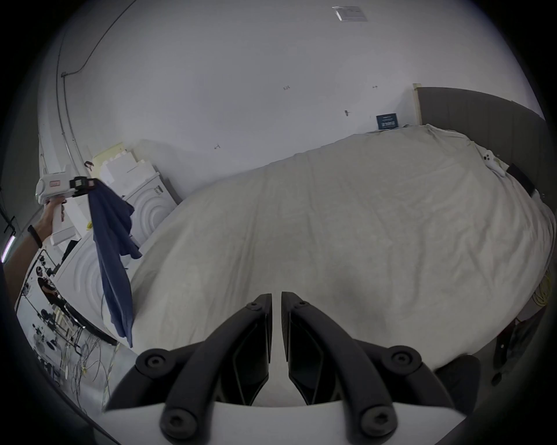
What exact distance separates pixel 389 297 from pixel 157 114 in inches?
69.49

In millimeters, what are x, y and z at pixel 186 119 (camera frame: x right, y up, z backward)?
(-728, 820, -1003)

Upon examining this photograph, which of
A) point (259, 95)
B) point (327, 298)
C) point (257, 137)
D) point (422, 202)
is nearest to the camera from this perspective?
point (327, 298)

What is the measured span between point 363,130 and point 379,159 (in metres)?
0.604

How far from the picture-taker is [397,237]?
0.289 m

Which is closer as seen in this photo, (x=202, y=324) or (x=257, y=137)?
(x=202, y=324)

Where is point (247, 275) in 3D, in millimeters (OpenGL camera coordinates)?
(-74, -123, -369)

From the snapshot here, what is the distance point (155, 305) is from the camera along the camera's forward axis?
1.248 ft

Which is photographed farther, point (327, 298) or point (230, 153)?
point (230, 153)

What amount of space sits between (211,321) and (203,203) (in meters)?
0.769

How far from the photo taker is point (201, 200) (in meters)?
0.981

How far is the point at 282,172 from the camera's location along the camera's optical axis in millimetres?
818

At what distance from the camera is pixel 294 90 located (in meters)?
0.868

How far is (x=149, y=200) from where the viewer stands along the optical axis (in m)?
1.062

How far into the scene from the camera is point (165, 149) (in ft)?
3.805

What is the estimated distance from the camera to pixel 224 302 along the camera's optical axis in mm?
328

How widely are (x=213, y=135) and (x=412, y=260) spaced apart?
1.359 m

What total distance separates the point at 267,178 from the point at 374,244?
649 mm

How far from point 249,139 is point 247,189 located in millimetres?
535

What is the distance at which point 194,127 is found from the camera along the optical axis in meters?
1.047

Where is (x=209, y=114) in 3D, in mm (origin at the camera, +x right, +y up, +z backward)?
(-512, 806, -991)

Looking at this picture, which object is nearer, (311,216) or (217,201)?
(311,216)

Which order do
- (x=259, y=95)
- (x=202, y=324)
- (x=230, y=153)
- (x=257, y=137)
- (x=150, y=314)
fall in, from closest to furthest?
(x=202, y=324) < (x=150, y=314) < (x=259, y=95) < (x=257, y=137) < (x=230, y=153)
